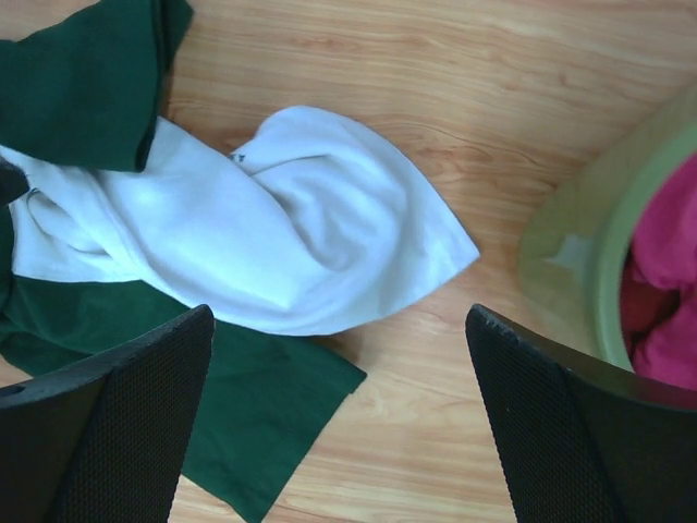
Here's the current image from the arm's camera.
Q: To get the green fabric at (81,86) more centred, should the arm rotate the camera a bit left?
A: Yes
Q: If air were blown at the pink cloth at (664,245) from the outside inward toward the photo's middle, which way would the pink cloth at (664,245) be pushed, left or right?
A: Left
